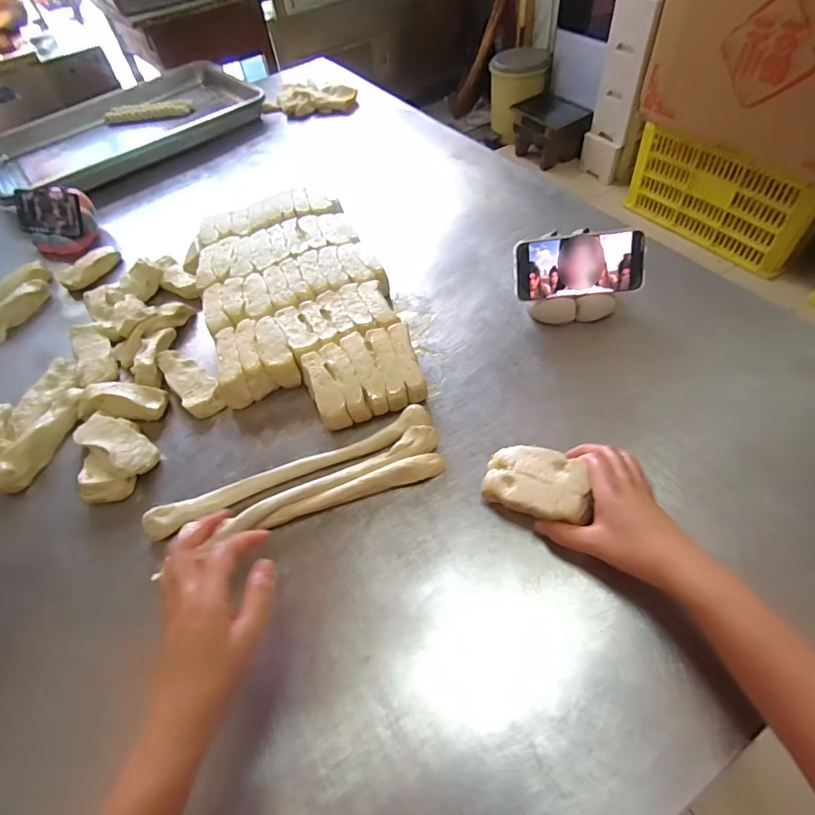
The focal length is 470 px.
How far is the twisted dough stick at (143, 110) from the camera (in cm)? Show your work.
Edge pixels: (104, 117), (194, 107)
Real size across the view ≈ 21.4 cm
Size in the image = √((194 − 104)² + (117 − 107)²) = 91 px
Distance from the camera = focal length × real size ÷ size in the image = 470 × 21.4 ÷ 91 = 110.5 cm
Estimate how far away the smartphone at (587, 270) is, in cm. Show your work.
Edge pixels: (513, 270), (644, 257)
Real size across the view ≈ 15.9 cm
Size in the image = √((644 − 513)² + (270 − 257)²) = 132 px
Distance from the camera = focal length × real size ÷ size in the image = 470 × 15.9 ÷ 132 = 56.6 cm
